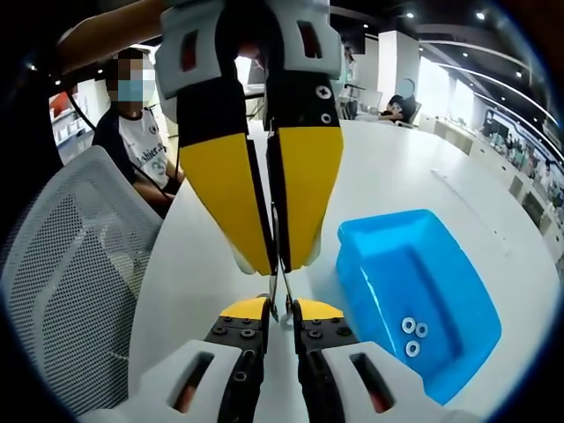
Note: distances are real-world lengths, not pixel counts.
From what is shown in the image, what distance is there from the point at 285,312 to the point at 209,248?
111mm

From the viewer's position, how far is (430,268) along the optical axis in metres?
0.151

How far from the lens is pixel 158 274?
164mm

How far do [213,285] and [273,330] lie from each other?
0.237 ft

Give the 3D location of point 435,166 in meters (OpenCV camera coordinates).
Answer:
(0.418, -0.133, 0.376)

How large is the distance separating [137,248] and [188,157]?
227 millimetres

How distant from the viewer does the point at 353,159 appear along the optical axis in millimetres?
368

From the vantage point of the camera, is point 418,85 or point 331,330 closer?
point 331,330

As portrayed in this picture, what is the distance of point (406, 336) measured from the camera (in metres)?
0.109

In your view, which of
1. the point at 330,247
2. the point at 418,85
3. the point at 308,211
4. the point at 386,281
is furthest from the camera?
the point at 418,85

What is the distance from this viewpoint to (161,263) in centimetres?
17.6

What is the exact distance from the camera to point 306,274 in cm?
17.1

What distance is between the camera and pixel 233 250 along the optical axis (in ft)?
0.186

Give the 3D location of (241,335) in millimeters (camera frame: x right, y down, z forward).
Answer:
(-18, 51, 66)

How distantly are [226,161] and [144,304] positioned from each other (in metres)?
0.187

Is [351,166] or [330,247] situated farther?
[351,166]

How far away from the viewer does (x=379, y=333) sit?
9.2 cm

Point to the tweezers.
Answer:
(285, 286)
